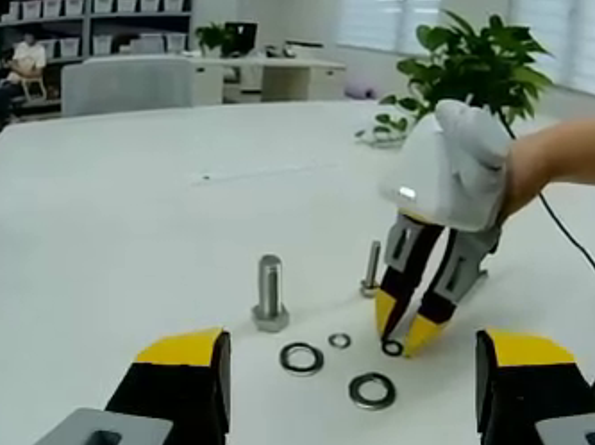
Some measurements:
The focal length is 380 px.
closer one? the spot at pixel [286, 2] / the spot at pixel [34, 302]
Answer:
The spot at pixel [34, 302] is closer.
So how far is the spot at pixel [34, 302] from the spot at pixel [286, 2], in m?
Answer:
roughly 5.14 m
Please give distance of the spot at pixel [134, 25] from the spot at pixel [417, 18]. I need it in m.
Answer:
Somewhere around 2.92 m.
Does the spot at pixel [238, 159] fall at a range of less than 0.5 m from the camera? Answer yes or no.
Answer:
No.
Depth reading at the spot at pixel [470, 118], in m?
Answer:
Maybe 0.19 m.
